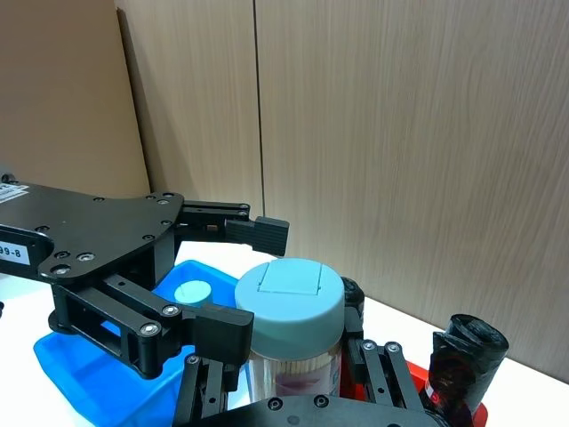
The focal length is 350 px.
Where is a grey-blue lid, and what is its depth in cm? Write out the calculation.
Pixel: (293, 295)
Edge pixels: (289, 258), (289, 359)
Apparent size = 359 − 258 = 101 px
Actual size ≈ 4.2 cm
Depth = focal length × actual size ÷ apparent size = 350 × 4.2 ÷ 101 = 14.6 cm
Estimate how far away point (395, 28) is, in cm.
43.0
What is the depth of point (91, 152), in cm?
80.0
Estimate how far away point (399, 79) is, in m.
0.446
